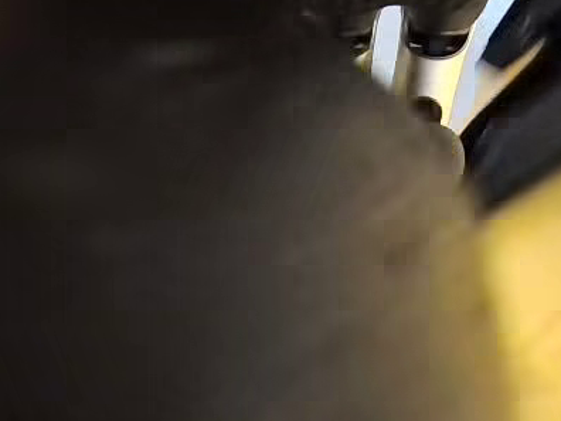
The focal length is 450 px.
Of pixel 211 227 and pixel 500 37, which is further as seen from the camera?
pixel 500 37

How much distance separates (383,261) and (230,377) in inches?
1.35

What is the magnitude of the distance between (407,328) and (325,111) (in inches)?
1.53

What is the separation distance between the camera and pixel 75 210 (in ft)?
0.218

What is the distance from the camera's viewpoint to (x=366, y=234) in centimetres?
7.5

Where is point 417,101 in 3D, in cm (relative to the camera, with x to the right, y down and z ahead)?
(3.9, -3.1, 12.5)

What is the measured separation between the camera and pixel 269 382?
5.3 centimetres

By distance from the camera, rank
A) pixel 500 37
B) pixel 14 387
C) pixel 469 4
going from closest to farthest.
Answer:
pixel 14 387
pixel 469 4
pixel 500 37

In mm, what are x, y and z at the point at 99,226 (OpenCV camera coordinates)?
(-26, 2, 68)

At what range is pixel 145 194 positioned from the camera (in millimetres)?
73

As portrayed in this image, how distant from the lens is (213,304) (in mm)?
63

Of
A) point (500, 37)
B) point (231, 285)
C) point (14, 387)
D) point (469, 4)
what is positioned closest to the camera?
point (14, 387)

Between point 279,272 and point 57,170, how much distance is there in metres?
0.035

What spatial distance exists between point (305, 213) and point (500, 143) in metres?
0.101

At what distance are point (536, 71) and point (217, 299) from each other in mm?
130

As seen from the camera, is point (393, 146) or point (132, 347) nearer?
point (132, 347)

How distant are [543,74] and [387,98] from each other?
0.245ft

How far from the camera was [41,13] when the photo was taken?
4.5cm

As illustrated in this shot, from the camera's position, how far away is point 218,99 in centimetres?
5.4

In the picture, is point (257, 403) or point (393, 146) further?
point (393, 146)

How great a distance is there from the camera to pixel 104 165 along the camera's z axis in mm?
70

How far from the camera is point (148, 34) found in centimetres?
4.8

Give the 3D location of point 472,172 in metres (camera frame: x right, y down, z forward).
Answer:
(0.067, -0.013, 0.151)
